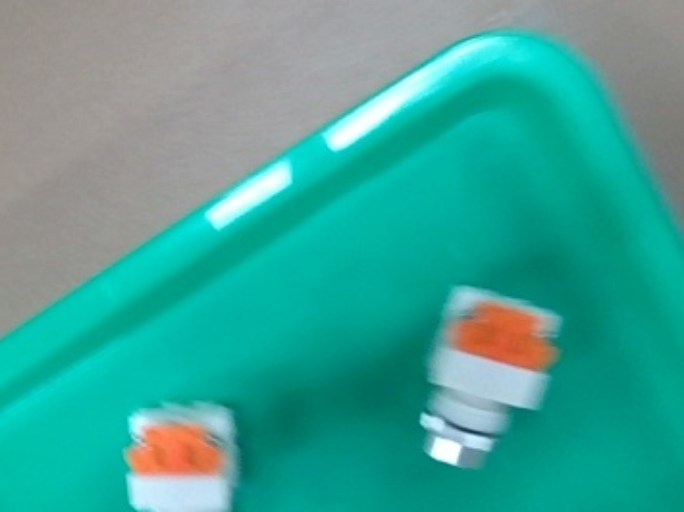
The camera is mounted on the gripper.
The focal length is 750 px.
What's the 3D distance the point at (x=463, y=368) to the point at (x=540, y=214)?
(a) 28 centimeters (b) 7 centimeters (c) 17 centimeters (d) 11 centimeters
b
What's the 3D distance the point at (x=39, y=405) to the point at (x=567, y=435)?
(a) 33 centimeters (b) 21 centimeters
b
What's the 3D distance the point at (x=70, y=145) to the point at (x=555, y=230)?
(a) 49 centimeters (b) 18 centimeters (c) 11 centimeters (d) 30 centimeters
b
Which is at a greater distance from the camera, the point at (x=463, y=368) or the point at (x=62, y=457)?
(a) the point at (x=463, y=368) (b) the point at (x=62, y=457)
b
What's the range from the camera to the point at (x=555, y=230)?
(a) 53 centimeters (b) 28 centimeters
b
How far does the point at (x=39, y=405) lie from the point of view of this shot?
(a) 19 centimeters (b) 47 centimeters (c) 30 centimeters (d) 12 centimeters
c
How far is the point at (x=540, y=214) from me, looking through this camera?
(a) 28 centimeters (b) 52 centimeters (c) 96 centimeters
a
